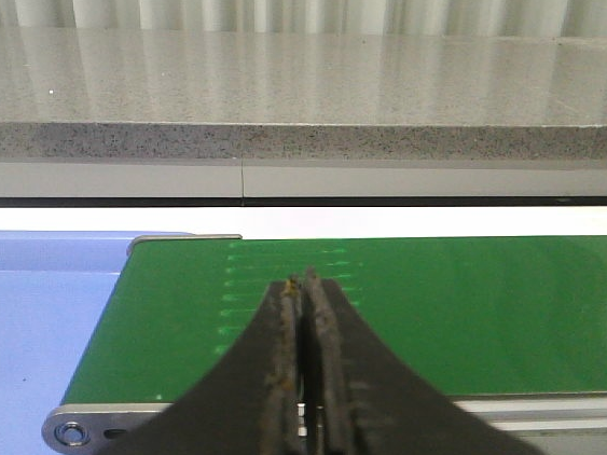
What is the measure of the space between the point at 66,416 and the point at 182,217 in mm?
313

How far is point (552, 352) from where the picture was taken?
285mm

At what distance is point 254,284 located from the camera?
1.093ft

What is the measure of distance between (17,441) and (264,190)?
32.7cm

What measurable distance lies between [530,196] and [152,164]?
409mm

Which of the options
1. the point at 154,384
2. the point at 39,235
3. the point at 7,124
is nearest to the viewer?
the point at 154,384

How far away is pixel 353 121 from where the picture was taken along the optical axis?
1.758ft

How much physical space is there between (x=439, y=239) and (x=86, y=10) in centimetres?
88.6

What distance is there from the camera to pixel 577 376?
27.0 centimetres

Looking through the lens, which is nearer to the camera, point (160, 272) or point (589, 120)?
point (160, 272)

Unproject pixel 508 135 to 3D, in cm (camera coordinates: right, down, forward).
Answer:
(21.1, -9.5, 54.3)

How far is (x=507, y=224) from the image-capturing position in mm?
527

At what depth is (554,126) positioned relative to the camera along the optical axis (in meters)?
0.540

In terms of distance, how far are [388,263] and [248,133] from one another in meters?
0.236

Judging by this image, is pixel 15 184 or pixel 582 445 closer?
pixel 582 445

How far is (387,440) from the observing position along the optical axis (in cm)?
6.2

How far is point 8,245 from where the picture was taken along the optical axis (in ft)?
1.435

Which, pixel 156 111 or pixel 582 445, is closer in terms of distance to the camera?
pixel 582 445

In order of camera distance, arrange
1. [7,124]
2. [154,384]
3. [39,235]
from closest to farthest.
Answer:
[154,384] → [39,235] → [7,124]

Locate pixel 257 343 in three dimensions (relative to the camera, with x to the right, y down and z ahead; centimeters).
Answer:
(-0.8, 2.0, 9.2)

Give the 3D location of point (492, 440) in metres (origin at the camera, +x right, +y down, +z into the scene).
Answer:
(0.021, 0.024, 0.063)

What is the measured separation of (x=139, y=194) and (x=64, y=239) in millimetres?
132

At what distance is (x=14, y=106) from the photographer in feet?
1.821
